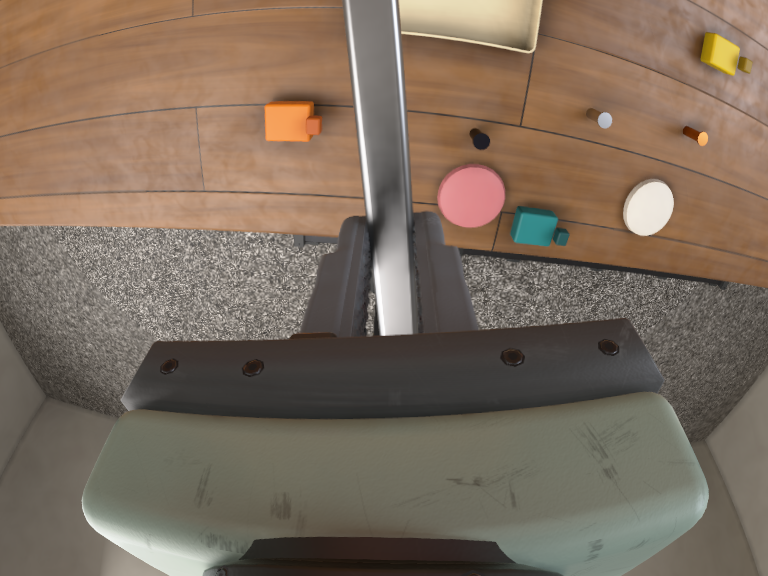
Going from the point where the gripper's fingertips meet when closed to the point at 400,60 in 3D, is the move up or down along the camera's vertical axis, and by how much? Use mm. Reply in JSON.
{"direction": "up", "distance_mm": 51}

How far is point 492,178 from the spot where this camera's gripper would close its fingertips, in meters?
0.394

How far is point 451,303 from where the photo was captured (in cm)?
10.5

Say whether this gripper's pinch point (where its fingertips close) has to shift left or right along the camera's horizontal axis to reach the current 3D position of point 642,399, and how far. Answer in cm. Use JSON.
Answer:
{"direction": "right", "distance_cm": 4.2}

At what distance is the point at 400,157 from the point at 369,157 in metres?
0.011

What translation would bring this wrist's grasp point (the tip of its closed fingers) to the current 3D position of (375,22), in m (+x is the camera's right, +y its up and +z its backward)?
(-0.006, 0.061, 0.059)

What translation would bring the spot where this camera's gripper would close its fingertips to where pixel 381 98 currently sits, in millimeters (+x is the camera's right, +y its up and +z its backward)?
(-4, 40, 43)

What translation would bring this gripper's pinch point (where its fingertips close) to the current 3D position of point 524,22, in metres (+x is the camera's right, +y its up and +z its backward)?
(0.171, 0.307, -0.226)

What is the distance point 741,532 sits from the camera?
71.05 inches

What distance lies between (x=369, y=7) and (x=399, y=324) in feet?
0.420

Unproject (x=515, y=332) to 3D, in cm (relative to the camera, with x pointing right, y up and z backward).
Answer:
(2.6, -0.9, -7.6)

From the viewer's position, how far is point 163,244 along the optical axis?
5.162ft

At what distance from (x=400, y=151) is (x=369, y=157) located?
1.1 cm

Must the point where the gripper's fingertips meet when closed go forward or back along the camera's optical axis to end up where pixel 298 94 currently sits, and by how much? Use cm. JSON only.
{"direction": "forward", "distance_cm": 29.5}

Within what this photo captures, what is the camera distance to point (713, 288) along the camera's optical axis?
1.631 m

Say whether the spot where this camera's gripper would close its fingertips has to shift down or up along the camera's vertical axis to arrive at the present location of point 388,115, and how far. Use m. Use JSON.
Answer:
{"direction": "up", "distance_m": 0.035}

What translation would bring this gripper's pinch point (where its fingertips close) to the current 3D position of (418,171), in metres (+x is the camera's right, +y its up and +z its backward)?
(0.044, 0.137, -0.356)

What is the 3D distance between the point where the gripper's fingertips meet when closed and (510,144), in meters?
0.406

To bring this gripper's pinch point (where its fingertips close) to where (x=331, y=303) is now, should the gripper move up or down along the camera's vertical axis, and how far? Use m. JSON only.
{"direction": "down", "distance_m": 0.027}

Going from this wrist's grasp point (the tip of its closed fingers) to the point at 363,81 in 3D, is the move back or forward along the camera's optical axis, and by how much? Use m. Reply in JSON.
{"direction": "back", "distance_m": 0.047}
